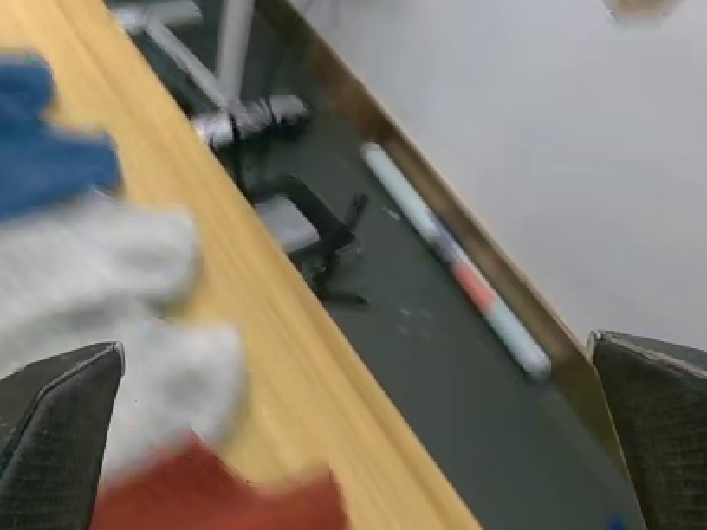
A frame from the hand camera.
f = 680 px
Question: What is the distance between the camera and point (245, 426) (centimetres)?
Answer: About 30.7 cm.

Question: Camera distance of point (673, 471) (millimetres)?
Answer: About 85 mm.

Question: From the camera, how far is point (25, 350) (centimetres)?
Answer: About 29.5 cm.

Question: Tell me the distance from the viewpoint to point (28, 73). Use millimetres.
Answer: About 418 mm.

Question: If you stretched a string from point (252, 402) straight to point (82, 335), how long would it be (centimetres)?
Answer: About 8.6 cm.

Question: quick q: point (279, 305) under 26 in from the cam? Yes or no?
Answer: Yes.

